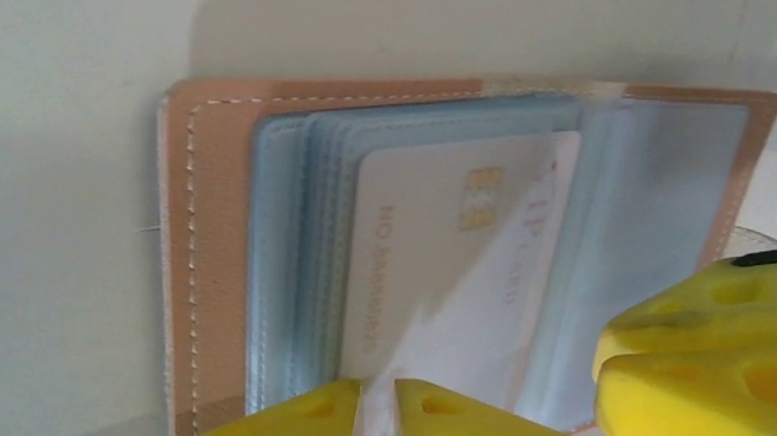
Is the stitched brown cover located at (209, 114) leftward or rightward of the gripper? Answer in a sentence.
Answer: Horizontally, the stitched brown cover located at (209, 114) is offset from the gripper to the left.
